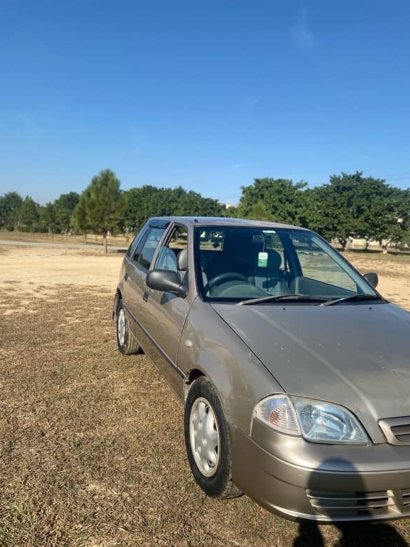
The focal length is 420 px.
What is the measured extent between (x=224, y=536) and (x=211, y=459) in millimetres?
396

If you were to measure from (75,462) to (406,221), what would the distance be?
6052 centimetres

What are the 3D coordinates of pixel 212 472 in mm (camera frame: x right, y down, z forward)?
(45, 1160, 2468)

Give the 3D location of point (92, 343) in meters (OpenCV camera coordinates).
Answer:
(-1.57, 0.98, 5.92)

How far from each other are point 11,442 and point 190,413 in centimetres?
142

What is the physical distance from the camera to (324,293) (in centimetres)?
350

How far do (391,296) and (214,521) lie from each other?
36.7 ft

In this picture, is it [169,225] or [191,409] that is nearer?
[191,409]

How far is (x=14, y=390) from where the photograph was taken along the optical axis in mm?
4088

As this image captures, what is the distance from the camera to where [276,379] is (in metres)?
2.14

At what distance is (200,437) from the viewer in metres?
2.63

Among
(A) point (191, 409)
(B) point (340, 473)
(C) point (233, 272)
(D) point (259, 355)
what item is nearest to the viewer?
(B) point (340, 473)

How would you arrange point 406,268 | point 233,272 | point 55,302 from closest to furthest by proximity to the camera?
point 233,272 → point 55,302 → point 406,268

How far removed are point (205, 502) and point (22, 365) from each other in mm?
3128

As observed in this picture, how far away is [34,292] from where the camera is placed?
33.6ft

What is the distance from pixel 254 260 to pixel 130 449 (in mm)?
1839

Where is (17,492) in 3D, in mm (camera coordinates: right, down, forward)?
(-1126, 1311, 2536)

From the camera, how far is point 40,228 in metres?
64.8

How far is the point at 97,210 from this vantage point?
35759 mm

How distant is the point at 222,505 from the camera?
98.7 inches

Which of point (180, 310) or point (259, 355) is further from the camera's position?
point (180, 310)

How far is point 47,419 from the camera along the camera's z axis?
11.5ft

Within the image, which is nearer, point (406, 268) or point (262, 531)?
point (262, 531)
